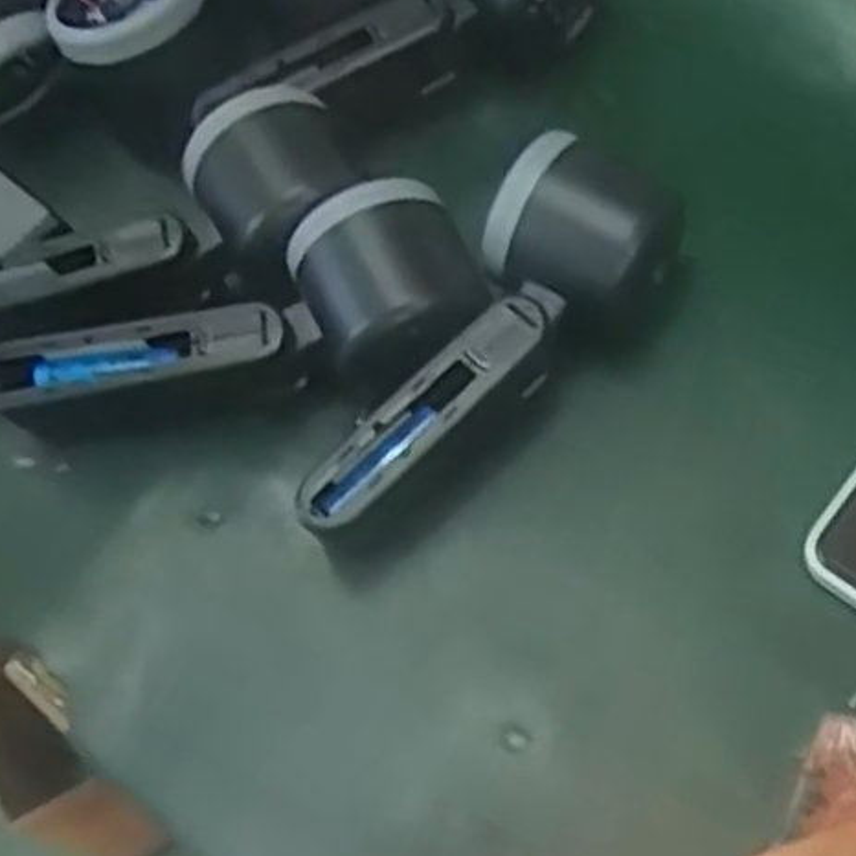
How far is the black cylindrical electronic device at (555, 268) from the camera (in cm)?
41.3
